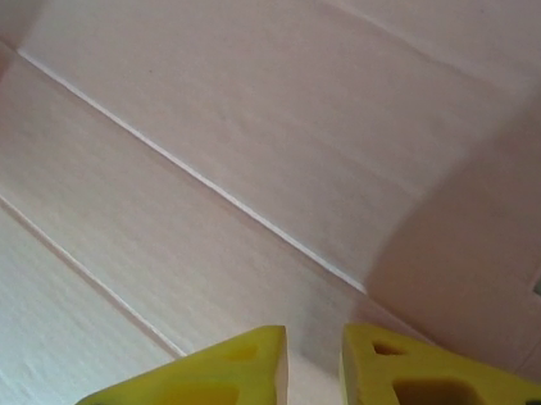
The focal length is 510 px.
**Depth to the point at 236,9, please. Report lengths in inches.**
Approximately 3.6 inches.

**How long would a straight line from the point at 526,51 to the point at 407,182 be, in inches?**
Just about 1.1 inches.

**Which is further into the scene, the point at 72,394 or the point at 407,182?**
I'd go with the point at 72,394.

